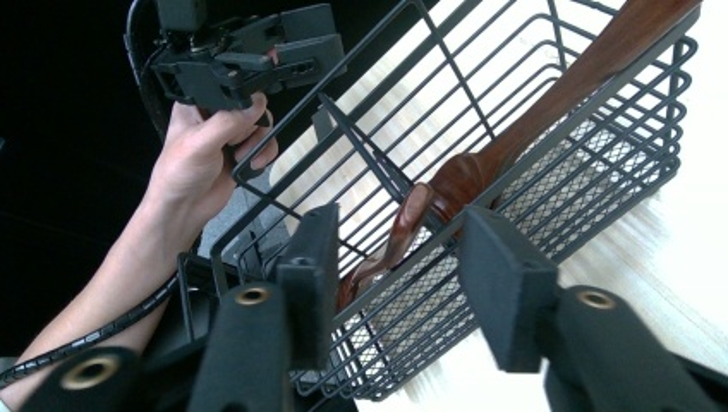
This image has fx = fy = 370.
Estimate the distance that separates the point at (139, 280) and the wooden spoon handle @ (515, 136). Give it in cm. No need to be exact. Number only. Answer: 30
Estimate the distance that separates the point at (450, 285) and the point at (605, 138). Give it in cm. No need to be exact. Number only. Answer: 13
Estimate the distance that separates the point at (582, 69) and the point at (241, 124). Give it in cm. No need to be exact. Number only. Answer: 20
Estimate the distance that separates the point at (708, 110) and the point at (706, 193). Give it in cm. No need to be exact. Number only. Answer: 5
Distance from camera to the point at (450, 285): does it exceed 10 cm? Answer: yes
Depth estimate for the wooden spoon handle @ (515, 136), please. Give it in cm. No need to be exact. Number only. Answer: 15
Check if the point at (241, 124) is closer to camera than the point at (139, 280). Answer: yes
